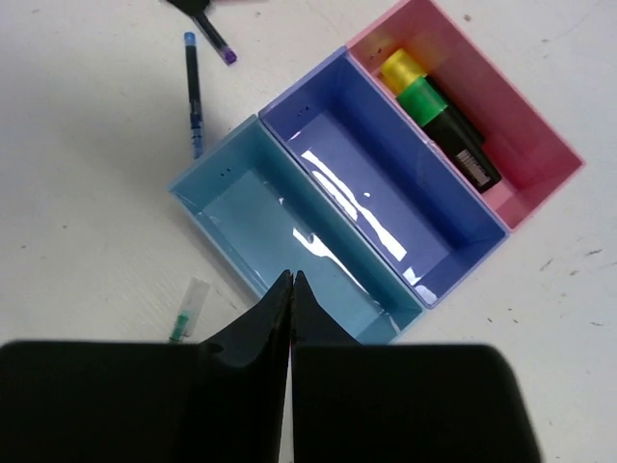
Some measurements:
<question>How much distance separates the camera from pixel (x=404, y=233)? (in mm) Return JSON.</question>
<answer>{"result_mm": 309}</answer>
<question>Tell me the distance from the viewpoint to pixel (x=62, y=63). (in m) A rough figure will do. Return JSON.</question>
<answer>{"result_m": 0.31}</answer>
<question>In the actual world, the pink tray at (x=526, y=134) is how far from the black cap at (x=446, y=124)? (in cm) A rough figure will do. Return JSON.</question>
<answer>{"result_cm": 6}</answer>
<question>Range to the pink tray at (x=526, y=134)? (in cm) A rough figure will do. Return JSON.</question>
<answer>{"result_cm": 27}</answer>
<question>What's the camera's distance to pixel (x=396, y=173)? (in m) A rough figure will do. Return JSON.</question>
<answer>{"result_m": 0.31}</answer>
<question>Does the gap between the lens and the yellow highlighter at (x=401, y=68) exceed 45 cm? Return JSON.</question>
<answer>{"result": false}</answer>
